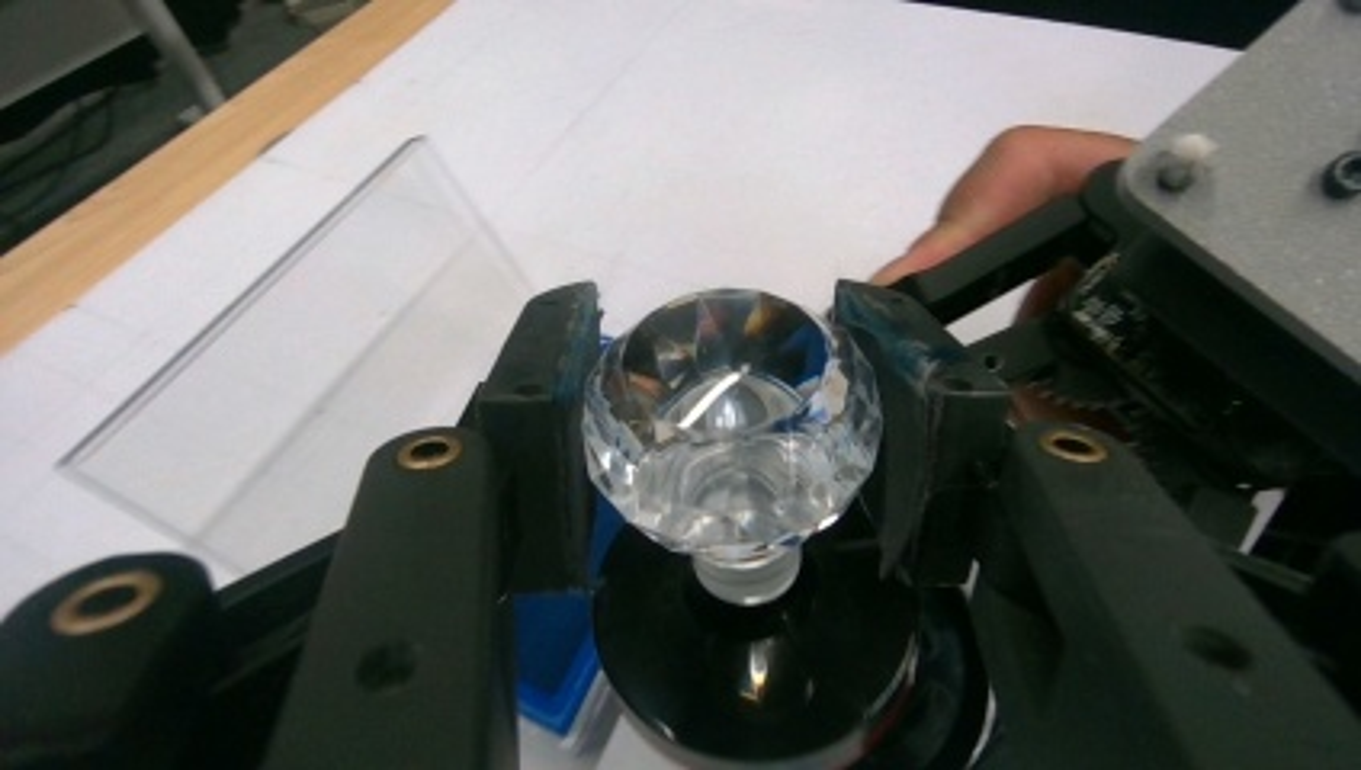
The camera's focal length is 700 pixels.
the faceted crystal knob width (real): 0.037 m
